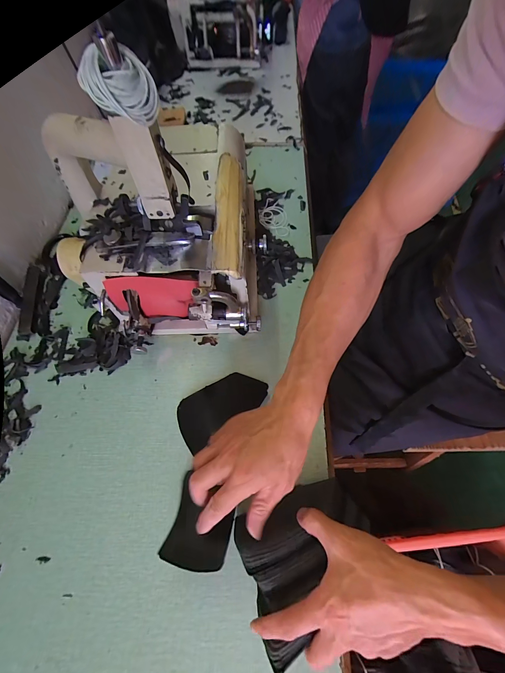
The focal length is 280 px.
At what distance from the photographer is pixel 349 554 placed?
0.829ft

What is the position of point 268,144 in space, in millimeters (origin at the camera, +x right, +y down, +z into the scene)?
(45, -543, 800)

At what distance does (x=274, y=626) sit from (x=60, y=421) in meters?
0.391

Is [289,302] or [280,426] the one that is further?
[289,302]

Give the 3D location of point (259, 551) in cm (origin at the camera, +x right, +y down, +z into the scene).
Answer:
(0.8, 22.5, 29.6)

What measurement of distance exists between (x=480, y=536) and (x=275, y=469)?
2.633 ft

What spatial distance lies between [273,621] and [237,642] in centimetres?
10.1

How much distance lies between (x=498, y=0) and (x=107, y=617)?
63.4 centimetres

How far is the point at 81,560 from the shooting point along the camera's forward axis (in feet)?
1.174

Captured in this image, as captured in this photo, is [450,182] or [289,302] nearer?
[450,182]

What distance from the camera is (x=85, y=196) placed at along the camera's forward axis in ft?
1.475

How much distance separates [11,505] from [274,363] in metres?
0.422

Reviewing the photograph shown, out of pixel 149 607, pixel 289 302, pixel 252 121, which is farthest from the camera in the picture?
pixel 252 121

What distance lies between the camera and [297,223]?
0.621m

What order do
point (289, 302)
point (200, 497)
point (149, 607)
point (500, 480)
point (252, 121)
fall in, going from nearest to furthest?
point (200, 497)
point (149, 607)
point (289, 302)
point (252, 121)
point (500, 480)

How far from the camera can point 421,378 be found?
0.381 metres

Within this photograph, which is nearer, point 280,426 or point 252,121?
point 280,426

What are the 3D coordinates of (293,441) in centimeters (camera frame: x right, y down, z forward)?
(4.2, 10.5, 28.4)

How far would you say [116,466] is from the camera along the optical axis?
0.405 metres

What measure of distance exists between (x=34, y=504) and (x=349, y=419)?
0.469m

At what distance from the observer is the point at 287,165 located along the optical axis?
769 mm

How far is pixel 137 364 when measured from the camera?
1.567ft

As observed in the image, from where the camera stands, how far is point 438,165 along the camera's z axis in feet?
0.765
